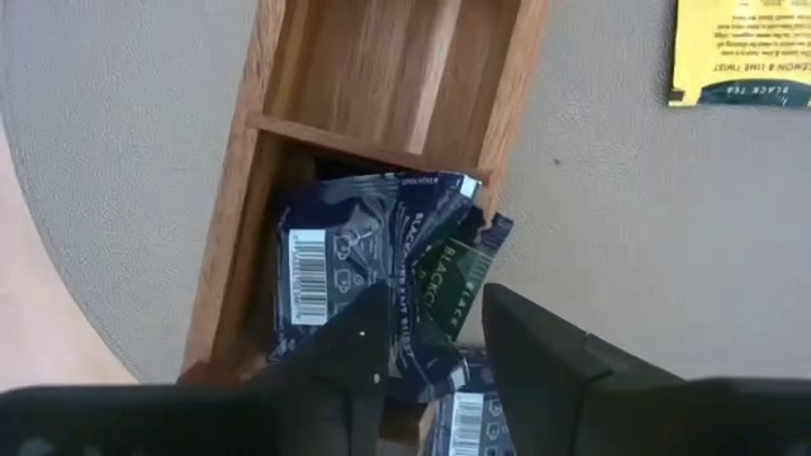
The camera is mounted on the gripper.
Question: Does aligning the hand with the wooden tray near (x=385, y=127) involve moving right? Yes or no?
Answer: No.

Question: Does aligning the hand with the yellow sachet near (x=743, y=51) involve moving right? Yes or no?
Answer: Yes.

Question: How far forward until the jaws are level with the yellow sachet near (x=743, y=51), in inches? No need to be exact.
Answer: 3 inches.

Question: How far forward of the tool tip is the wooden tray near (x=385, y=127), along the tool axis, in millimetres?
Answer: 65 millimetres.

